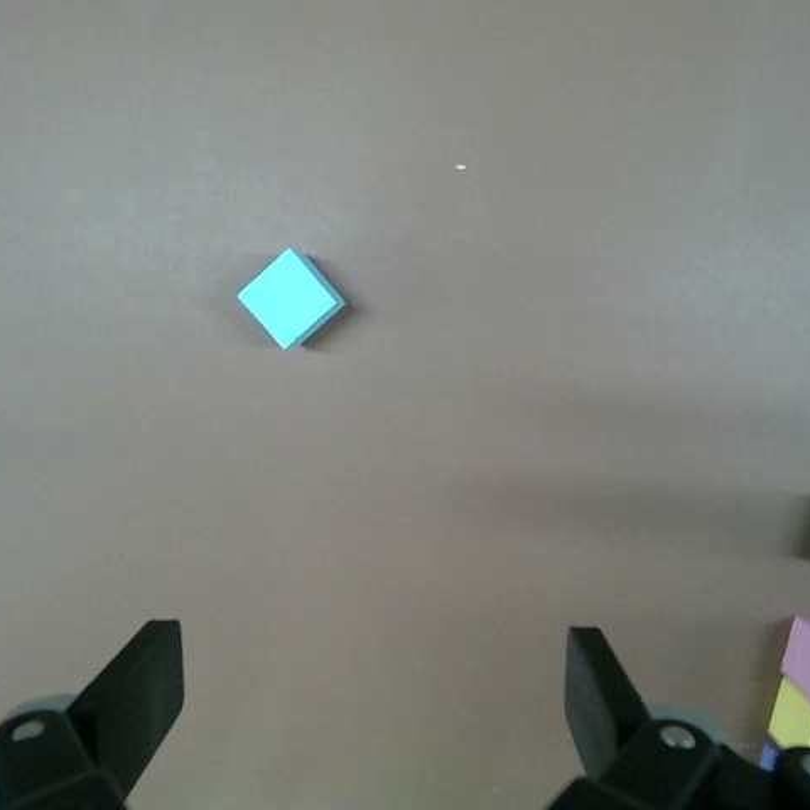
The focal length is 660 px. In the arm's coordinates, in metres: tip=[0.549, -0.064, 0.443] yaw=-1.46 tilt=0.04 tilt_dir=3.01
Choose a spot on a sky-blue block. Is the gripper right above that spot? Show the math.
Sky-blue block: pixel (289, 296)
Going straight down, the gripper lands at: (410, 419)
Gap right in the picture ≈ -0.096 m
Gap up in the picture ≈ 0.112 m
Picture right, in the arm's axes = (cos(yaw), sin(yaw)) = (cos(-1.46), sin(-1.46)) = (0.111, -0.994)
Picture up, in the arm's axes = (-sin(yaw), cos(yaw)) = (0.994, 0.111)
Move = gap right · picture right + gap up · picture up = -0.096 · (0.111, -0.994) + 0.112 · (0.994, 0.111) = (0.101, 0.108) m
Goal = tip + move = (0.549, -0.064) + (0.101, 0.108) = (0.650, 0.044) m
Distance to move = √(0.101² + 0.108²) = 0.148 m
Lined up (within 0.02 m)? 0.148 ≥ 0.02, so no
